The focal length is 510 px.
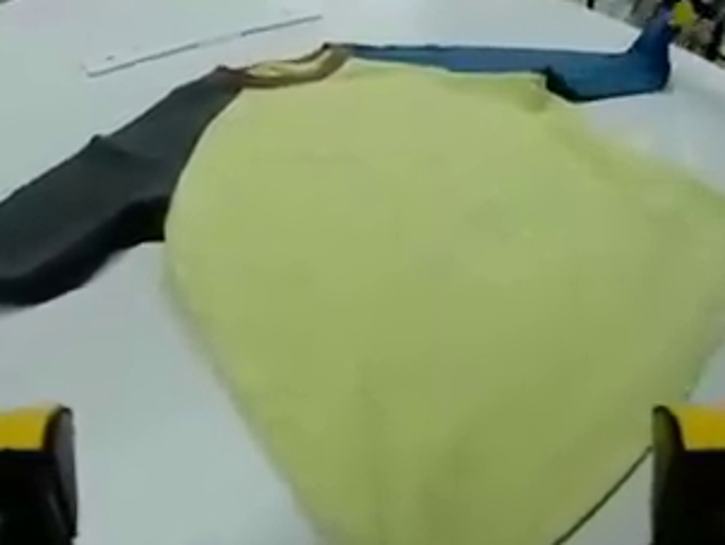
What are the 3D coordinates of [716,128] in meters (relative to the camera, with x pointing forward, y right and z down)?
(0.422, 0.376, -0.137)

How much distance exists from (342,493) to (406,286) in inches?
4.49

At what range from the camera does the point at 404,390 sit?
0.218m

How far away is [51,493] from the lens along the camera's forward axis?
71 millimetres

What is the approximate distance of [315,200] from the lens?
1.003 feet

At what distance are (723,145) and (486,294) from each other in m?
0.351

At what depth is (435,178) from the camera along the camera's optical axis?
328mm

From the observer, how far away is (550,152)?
0.361 meters

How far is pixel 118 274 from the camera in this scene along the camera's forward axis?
25.8 centimetres

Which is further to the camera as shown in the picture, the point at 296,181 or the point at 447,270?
the point at 296,181

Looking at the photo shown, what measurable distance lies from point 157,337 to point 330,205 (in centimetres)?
13.1

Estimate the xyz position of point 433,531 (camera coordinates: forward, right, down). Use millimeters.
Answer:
(173, 27, 99)

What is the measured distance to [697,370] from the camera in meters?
0.223

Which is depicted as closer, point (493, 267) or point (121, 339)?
point (121, 339)

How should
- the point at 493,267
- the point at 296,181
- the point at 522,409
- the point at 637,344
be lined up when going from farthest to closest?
the point at 296,181
the point at 493,267
the point at 637,344
the point at 522,409

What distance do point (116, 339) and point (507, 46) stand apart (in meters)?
0.512

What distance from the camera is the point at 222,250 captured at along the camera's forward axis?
27.0 cm

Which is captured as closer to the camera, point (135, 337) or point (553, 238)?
point (135, 337)

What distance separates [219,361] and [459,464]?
0.377 feet

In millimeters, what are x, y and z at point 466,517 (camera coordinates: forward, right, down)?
(178, 40, 96)

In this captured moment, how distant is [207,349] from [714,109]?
0.575 metres

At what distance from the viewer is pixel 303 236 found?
0.283 m

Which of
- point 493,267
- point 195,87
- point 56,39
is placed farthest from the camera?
point 56,39
